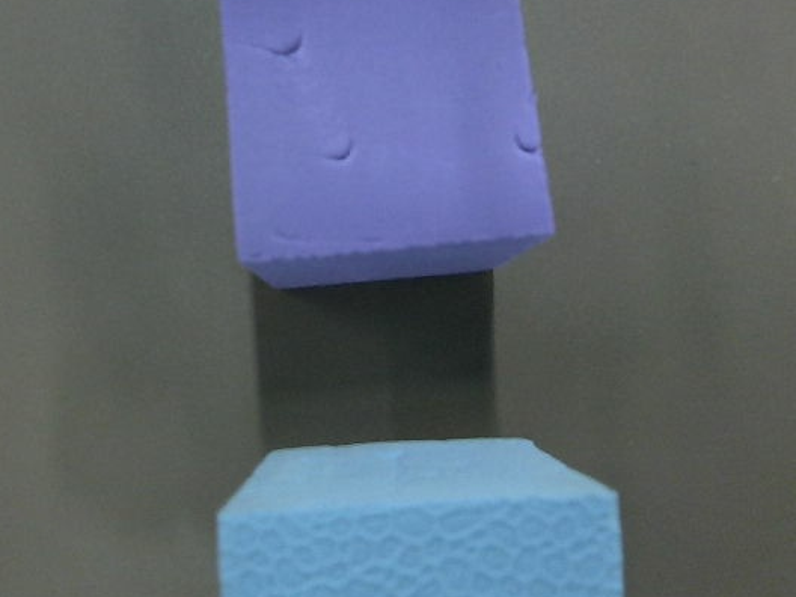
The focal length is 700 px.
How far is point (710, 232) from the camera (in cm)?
19.4
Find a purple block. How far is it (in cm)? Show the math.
Pixel: (380, 122)
Opposite edges: (229, 134), (535, 108)
Size in pixels = sqrt((535 - 229)**2 + (134 - 108)**2) = 307 px
Real size ~ 6.1 cm
Distance = focal length * real size / size in pixels = 700 * 6.1 / 307 = 13.9 cm
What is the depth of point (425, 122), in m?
0.14
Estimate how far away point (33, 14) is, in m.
0.21
